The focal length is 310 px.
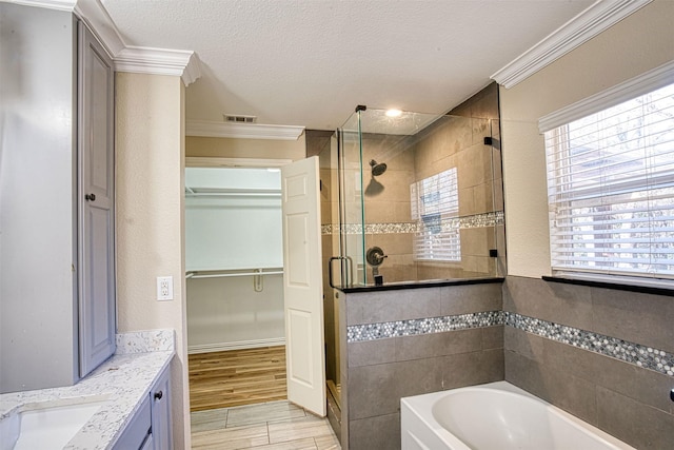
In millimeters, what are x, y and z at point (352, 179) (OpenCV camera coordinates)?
(121, -358, 2482)

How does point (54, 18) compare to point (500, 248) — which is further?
point (500, 248)

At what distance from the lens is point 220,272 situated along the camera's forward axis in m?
4.12

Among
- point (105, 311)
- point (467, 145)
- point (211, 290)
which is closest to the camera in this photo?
point (105, 311)

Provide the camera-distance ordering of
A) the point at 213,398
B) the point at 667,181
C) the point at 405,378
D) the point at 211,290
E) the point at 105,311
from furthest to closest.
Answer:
the point at 211,290, the point at 213,398, the point at 405,378, the point at 105,311, the point at 667,181

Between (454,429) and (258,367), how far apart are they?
2413mm

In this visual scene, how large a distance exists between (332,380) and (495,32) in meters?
2.86

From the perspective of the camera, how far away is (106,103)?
1598 mm

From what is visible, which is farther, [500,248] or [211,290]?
[211,290]

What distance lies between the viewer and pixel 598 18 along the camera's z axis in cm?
143

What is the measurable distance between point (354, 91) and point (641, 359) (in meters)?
2.15

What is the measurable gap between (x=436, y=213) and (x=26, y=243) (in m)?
2.46

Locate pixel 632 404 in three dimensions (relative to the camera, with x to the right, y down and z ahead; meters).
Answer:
(1.29, 0.78, 1.37)

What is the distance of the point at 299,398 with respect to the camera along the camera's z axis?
272 cm

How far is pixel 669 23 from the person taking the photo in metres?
1.23

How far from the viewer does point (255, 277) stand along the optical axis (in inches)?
168

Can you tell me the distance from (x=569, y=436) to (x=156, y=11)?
111 inches

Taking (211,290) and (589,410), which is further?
(211,290)

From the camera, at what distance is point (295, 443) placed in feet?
7.44

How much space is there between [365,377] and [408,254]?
1015 millimetres

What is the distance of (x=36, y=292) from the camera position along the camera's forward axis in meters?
1.26

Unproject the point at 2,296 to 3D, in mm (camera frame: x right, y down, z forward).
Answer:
(-1312, 281, 1233)

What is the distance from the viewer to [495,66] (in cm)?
193
